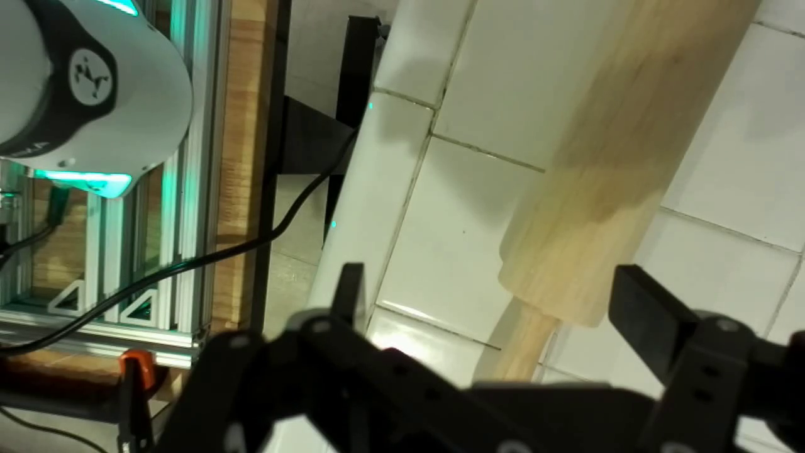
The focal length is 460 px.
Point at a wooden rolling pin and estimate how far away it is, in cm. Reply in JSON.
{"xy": [604, 189], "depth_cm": 21.1}
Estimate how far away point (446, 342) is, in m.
0.285
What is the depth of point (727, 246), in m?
0.268
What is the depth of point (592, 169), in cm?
21.3
